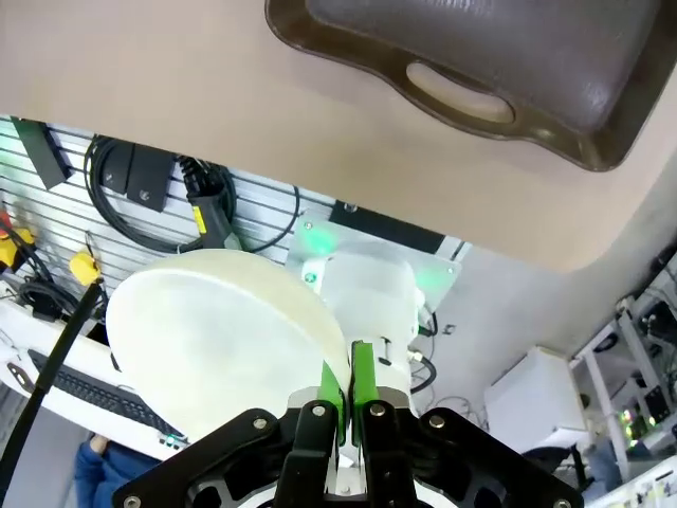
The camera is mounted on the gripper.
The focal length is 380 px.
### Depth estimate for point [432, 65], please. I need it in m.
0.24 metres

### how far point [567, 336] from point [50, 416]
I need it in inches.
111 inches

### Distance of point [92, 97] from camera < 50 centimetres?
Yes

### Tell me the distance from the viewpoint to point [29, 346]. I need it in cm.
71 centimetres

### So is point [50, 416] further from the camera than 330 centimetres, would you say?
No

